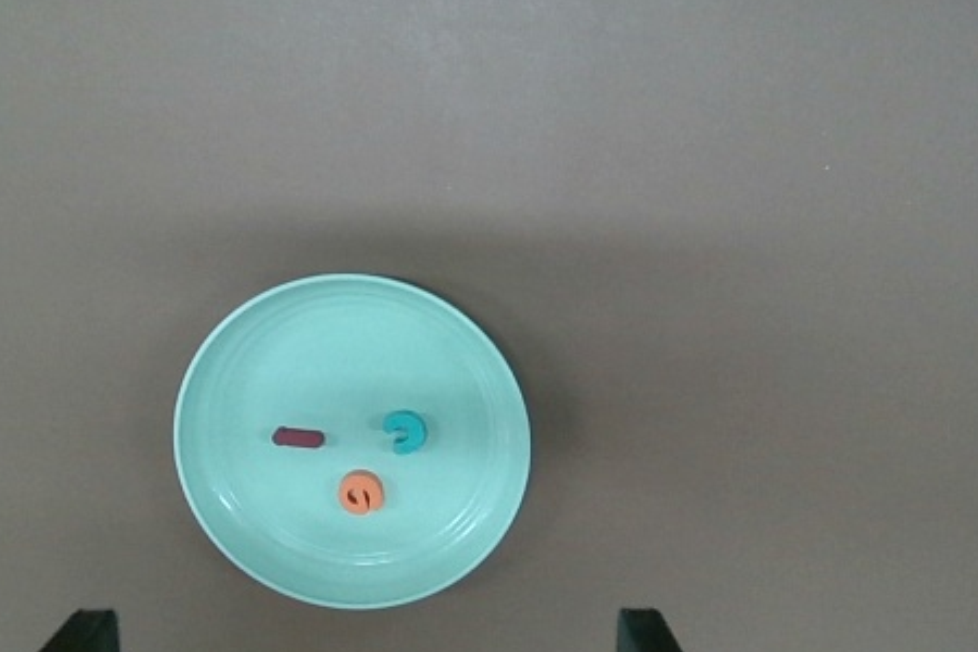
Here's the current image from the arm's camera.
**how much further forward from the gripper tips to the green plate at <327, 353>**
31.3 centimetres

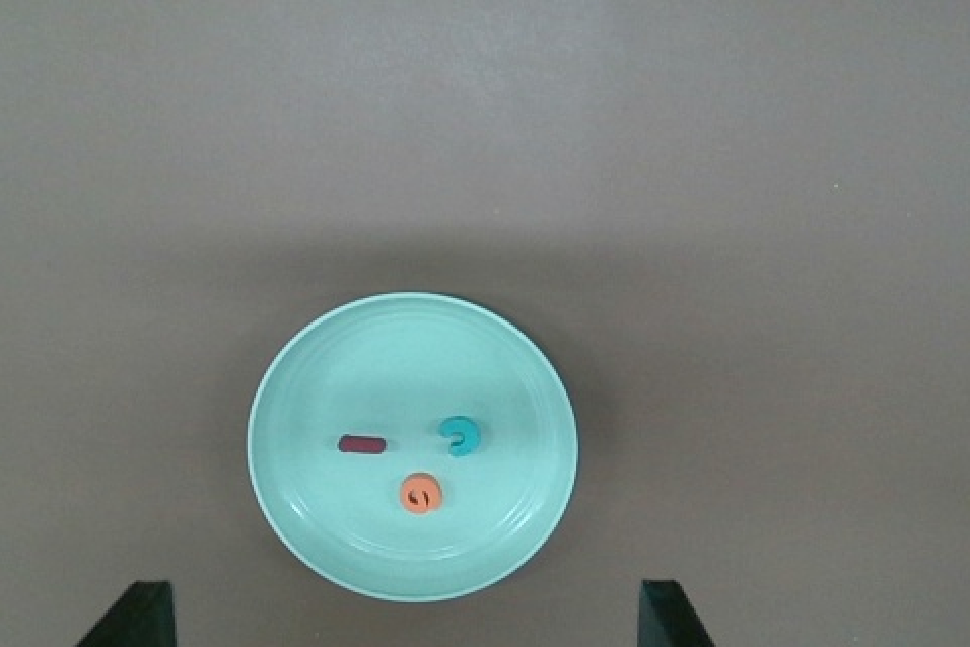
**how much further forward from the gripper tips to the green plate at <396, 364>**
31.7 centimetres

